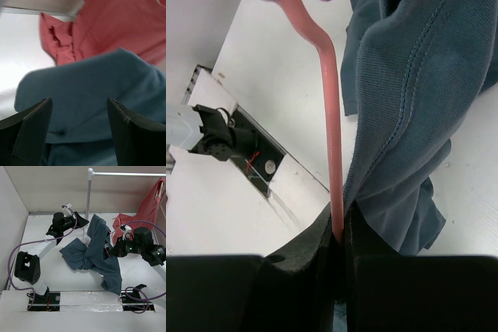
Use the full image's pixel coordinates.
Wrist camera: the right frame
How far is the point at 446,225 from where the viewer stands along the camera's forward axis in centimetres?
38.1

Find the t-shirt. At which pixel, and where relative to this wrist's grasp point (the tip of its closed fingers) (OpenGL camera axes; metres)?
[435, 83], offset (0.039, 0.057, 0.032)

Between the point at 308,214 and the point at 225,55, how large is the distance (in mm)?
468

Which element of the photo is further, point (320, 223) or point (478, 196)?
point (478, 196)

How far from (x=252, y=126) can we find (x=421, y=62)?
56.7 cm

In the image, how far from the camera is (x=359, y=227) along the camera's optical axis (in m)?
0.10

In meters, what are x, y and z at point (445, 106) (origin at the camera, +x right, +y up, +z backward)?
(0.054, 0.028, -0.125)

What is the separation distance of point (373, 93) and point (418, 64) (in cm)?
2.3

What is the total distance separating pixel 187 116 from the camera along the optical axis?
0.47 metres

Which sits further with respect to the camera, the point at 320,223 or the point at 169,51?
the point at 169,51

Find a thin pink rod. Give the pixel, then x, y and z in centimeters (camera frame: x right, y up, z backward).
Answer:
(331,125), at (0.0, 1.4, -9.8)

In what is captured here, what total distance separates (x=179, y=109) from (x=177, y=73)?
0.38m

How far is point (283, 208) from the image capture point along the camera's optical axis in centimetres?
57.7

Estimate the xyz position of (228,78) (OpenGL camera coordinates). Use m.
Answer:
(-0.255, 0.217, -0.698)

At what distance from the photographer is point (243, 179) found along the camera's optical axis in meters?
0.65

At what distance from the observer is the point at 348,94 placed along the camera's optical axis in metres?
0.46

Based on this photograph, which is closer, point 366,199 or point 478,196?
point 366,199

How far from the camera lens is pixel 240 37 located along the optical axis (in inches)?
26.61

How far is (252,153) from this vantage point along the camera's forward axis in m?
0.61
